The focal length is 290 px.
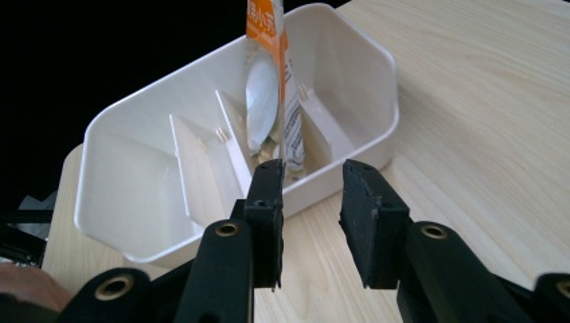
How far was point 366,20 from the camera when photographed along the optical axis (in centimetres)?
38.2

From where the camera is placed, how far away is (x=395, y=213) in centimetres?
7.1

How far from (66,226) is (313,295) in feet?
0.98

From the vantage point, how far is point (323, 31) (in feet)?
0.89

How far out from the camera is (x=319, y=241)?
0.23 metres

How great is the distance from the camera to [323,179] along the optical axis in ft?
0.69

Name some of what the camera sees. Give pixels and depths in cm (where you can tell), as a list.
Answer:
- bin (135, 121): 27.7 cm
- packet (269, 41)

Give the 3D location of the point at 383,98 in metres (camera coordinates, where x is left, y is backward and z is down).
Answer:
(-0.075, -0.220, -0.047)

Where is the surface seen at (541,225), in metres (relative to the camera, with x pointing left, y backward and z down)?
(-0.164, -0.186, 0.041)

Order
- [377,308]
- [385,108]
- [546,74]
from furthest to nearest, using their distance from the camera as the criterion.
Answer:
[546,74], [385,108], [377,308]

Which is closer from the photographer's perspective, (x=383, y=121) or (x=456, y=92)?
(x=383, y=121)

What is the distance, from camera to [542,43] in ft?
0.89

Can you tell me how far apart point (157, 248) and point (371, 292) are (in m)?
0.17

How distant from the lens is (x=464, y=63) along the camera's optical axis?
0.29m

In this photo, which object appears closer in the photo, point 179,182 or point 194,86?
point 194,86

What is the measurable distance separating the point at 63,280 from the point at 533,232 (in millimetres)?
396

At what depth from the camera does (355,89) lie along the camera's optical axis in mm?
270

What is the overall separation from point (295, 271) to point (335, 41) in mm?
199
